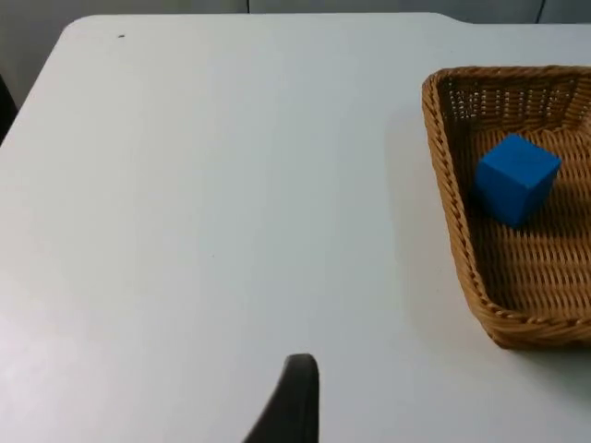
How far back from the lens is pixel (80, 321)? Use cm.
46.4 cm
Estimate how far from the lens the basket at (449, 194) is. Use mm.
465 mm
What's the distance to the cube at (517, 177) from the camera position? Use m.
0.469 m
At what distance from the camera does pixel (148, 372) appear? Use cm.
43.3 cm
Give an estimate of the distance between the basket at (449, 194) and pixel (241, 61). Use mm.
357 mm
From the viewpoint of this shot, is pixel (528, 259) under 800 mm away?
Yes
